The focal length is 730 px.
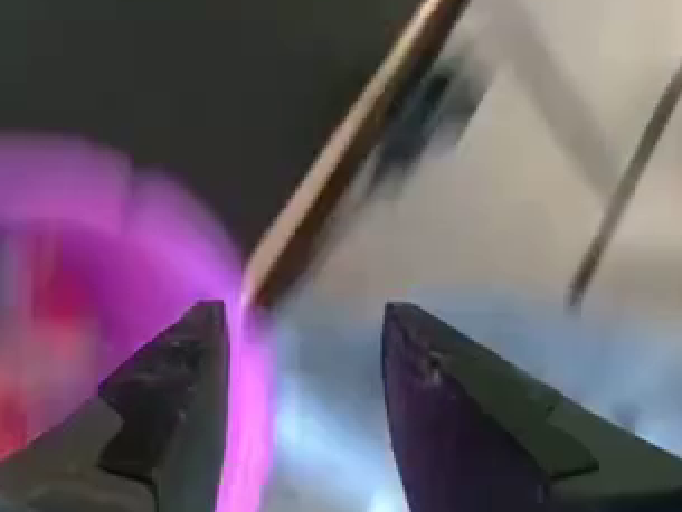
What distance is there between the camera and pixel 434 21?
44.4 centimetres

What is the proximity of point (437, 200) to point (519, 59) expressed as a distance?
0.40 meters

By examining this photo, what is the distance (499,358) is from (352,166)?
0.34 meters

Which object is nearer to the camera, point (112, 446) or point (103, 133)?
point (112, 446)

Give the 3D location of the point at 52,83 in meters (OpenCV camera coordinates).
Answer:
(-0.129, -0.077, 0.306)

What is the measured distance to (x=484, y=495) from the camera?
0.246ft

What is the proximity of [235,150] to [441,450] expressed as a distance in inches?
12.10

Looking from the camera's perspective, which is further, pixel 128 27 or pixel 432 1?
pixel 432 1

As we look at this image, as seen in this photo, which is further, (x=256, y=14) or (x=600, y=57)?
(x=600, y=57)

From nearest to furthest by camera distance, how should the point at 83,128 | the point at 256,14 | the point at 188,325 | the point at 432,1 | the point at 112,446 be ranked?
the point at 112,446 < the point at 188,325 < the point at 83,128 < the point at 256,14 < the point at 432,1

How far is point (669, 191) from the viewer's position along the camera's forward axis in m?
2.35

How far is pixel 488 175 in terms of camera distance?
5.823 feet

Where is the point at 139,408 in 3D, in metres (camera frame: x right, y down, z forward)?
(-0.020, 0.015, 0.070)

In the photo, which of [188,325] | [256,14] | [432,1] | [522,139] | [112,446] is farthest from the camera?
[522,139]

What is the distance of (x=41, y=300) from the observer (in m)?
0.27

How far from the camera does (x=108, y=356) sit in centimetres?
28.0

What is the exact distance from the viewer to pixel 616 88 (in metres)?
2.06

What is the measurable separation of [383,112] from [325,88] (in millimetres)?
45

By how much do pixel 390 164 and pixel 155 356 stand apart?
34.6cm

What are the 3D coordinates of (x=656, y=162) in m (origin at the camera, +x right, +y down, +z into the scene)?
(0.950, -0.291, 2.331)

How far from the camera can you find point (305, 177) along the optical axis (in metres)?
0.41

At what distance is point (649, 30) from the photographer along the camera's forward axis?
6.933 feet

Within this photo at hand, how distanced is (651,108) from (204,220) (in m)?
2.10
